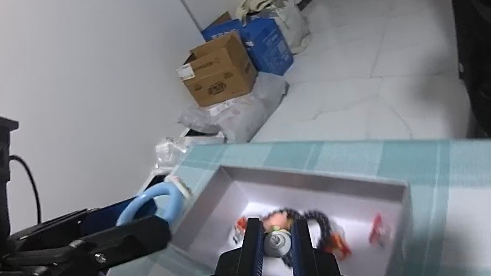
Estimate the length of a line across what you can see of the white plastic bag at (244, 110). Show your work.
True size ≈ 41.5 cm
Endpoints: (203, 132), (287, 89)
Size in the image = √((287 − 203)² + (132 − 89)²) = 94 px
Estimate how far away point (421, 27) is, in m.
1.272
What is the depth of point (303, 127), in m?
1.083
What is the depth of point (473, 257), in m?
0.170
